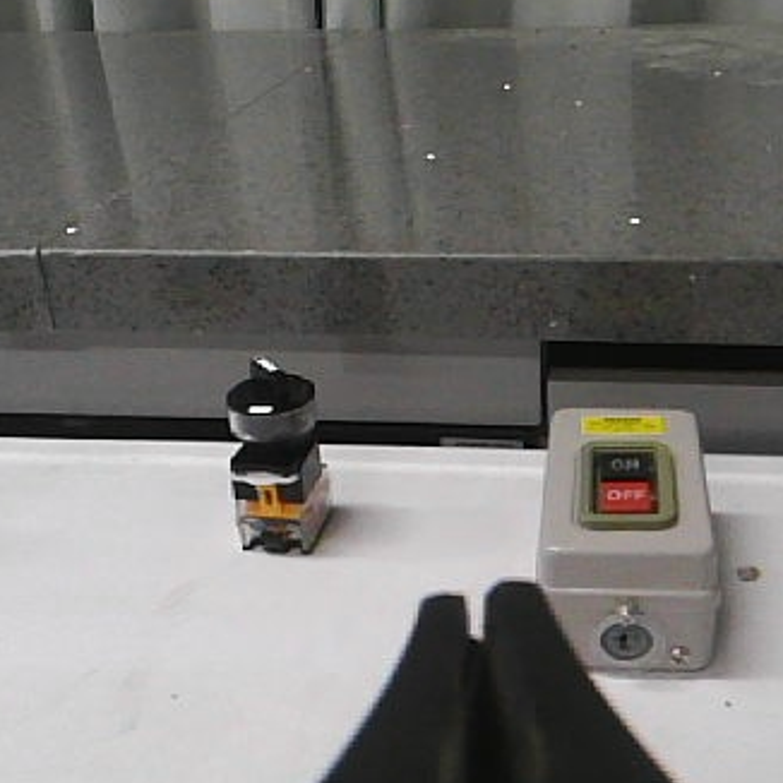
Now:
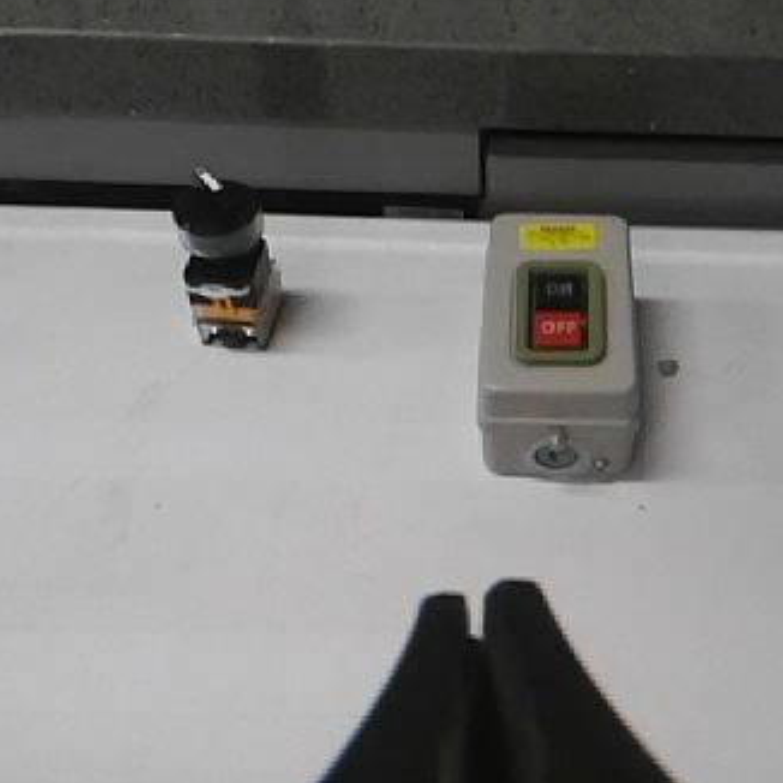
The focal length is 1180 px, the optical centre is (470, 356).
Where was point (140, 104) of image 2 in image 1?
[205, 322]
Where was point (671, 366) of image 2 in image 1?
[751, 572]
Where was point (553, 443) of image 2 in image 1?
[623, 618]
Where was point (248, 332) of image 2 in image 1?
[293, 534]
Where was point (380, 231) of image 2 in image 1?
[436, 457]
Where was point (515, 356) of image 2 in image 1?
[578, 521]
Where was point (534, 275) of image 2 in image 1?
[598, 453]
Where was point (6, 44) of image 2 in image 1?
[83, 262]
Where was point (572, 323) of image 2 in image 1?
[640, 491]
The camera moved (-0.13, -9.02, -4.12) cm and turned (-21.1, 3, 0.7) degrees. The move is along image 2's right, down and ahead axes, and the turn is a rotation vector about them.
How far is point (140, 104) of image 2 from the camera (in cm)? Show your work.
Match in image 1: (205, 322)
Lens distortion: small
Without the rotation = (205, 322) rotated by (21.1, -3, -0.7) degrees = (110, -139)
Shift in y = -139 - 104 = -243 px
Pixels from centre = -139 - 356 = -495 px
Depth = (focal length * move down - pixels from centre * move ahead) / shift = (1180 * (-9.02) - (-495) * (-4.12)) / (-243) = (-10643.6 - 2039.4) / (-243) = -12683 / (-243) = 52.2 cm
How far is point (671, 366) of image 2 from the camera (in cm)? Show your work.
Match in image 1: (751, 572)
Lens distortion: small
Without the rotation = (751, 572) rotated by (21.1, -3, -0.7) degrees = (686, 129)
Shift in y = 129 - 366 = -237 px
Pixels from centre = 129 - 356 = -227 px
Depth = (focal length * move down - pixels from centre * move ahead) / shift = (1180 * (-9.02) - (-227) * (-4.12)) / (-237) = (-10643.6 - 935.24) / (-237) = -11578.84 / (-237) = 48.9 cm
